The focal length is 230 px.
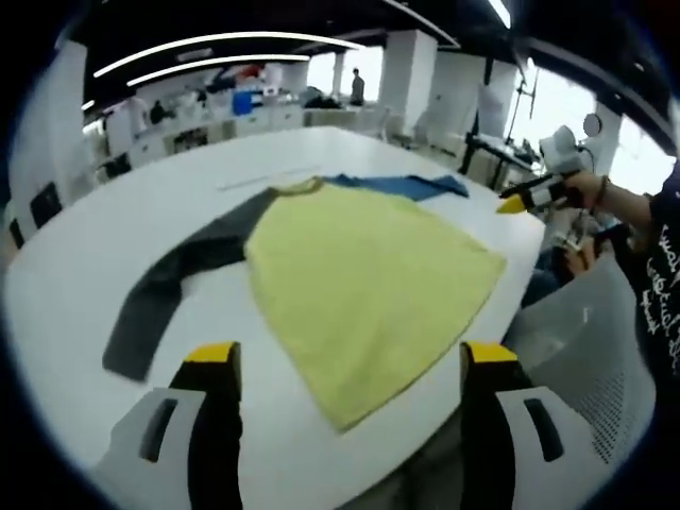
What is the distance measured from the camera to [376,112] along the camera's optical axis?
2316mm

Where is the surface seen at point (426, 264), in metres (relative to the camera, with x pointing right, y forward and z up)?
(0.113, 0.311, -0.020)

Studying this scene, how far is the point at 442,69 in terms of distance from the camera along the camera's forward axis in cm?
335.1

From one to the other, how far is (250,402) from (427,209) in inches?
17.67

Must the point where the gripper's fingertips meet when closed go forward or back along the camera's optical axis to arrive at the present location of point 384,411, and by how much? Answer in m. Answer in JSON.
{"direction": "forward", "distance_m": 0.032}

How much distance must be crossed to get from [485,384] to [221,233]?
0.37 metres

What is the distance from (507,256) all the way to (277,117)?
245.1 centimetres

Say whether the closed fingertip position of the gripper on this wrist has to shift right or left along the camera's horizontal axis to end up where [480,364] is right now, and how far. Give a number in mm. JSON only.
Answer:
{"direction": "right", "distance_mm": 63}

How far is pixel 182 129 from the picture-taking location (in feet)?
4.90

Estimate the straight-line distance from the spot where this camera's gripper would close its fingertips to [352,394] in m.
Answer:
0.09

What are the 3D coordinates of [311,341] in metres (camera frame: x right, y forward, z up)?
(-0.036, 0.208, -0.090)

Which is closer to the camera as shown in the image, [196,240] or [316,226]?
[196,240]

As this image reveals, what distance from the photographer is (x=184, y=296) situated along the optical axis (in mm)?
224

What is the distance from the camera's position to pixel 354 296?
0.840 feet

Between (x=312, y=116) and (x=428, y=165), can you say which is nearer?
(x=428, y=165)

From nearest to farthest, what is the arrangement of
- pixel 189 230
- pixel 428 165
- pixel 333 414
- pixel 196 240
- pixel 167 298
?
pixel 333 414, pixel 167 298, pixel 196 240, pixel 189 230, pixel 428 165

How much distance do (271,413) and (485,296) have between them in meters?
0.29

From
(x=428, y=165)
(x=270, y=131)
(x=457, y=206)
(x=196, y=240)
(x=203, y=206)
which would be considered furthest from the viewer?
(x=270, y=131)

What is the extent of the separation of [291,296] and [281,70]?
6.80m

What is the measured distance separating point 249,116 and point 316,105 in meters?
0.93

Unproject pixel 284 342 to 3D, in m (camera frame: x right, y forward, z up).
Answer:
(-0.063, 0.203, -0.091)

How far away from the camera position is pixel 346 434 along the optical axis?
0.14 m

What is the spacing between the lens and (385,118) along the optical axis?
93.98 inches

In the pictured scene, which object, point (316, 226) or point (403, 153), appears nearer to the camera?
point (316, 226)

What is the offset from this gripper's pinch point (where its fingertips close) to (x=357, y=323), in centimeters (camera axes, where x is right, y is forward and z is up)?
(1.2, 10.4, -2.7)

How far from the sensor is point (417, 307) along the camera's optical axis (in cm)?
25.0

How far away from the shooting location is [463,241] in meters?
0.37
